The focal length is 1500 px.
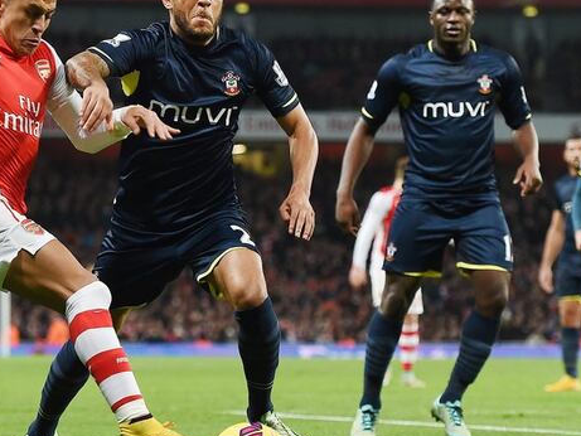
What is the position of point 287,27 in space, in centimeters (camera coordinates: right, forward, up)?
(-7, 4214, 536)

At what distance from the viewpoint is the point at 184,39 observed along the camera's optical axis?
271 inches

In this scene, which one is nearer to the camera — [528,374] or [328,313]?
[528,374]

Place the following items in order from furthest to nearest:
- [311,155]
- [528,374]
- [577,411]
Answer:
[528,374] > [577,411] > [311,155]

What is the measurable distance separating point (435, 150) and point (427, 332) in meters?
24.6

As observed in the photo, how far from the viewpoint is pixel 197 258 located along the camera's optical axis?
6.70m

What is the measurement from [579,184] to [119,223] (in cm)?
625

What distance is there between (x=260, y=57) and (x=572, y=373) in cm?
1008

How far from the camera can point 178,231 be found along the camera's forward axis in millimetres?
6764

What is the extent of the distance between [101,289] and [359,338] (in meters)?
27.4

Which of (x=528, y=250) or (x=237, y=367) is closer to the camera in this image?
(x=237, y=367)

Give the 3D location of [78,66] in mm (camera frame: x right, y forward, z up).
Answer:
(-874, 6162, 628)

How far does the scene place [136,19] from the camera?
135ft

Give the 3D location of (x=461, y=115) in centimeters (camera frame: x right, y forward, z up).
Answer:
(102, 899, 61)

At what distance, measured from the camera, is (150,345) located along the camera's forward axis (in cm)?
3146

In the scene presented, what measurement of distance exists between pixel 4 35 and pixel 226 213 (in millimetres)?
1285

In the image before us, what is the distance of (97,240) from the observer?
119 feet

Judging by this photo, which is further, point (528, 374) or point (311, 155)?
point (528, 374)

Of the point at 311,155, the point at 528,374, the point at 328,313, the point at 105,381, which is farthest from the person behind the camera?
the point at 328,313

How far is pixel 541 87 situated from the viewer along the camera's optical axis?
41183 millimetres

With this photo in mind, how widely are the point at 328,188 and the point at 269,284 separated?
15.6ft

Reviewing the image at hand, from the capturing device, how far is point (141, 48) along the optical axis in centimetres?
668

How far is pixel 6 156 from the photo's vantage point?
6158 mm
